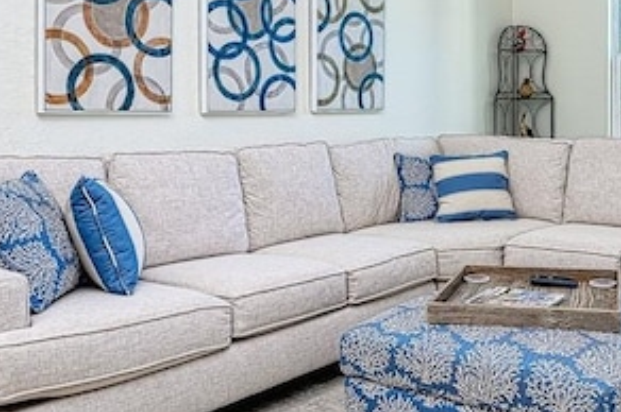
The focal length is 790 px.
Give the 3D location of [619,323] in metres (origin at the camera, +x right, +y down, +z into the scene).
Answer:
(0.88, 0.34, 2.17)

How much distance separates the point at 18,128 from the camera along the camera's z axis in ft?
10.5

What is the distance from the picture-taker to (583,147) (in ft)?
13.5

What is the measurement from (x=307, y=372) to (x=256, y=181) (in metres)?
0.95

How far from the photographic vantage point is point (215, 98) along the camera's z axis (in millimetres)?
3790

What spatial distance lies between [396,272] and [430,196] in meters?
0.98

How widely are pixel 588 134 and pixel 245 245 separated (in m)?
3.11

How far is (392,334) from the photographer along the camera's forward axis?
7.72ft

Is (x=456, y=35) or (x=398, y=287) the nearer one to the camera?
(x=398, y=287)

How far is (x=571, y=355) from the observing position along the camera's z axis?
80.1 inches

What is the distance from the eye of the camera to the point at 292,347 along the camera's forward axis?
299 cm

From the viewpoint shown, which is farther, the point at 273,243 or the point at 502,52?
the point at 502,52

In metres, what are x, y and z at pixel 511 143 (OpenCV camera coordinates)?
(1.16, -0.36, 4.45)

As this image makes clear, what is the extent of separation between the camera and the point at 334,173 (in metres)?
4.03

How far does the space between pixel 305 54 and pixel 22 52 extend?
1.46 meters

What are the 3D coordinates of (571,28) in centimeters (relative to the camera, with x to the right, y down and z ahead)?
(191, -130, 549)

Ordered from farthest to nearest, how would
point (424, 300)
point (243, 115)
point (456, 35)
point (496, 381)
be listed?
1. point (456, 35)
2. point (243, 115)
3. point (424, 300)
4. point (496, 381)

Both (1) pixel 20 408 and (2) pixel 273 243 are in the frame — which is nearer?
(1) pixel 20 408

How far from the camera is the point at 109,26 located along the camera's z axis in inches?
132

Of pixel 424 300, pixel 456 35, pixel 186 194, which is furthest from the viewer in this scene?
pixel 456 35

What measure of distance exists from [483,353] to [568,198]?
220 centimetres

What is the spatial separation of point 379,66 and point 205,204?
1.68 meters

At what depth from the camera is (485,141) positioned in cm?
455
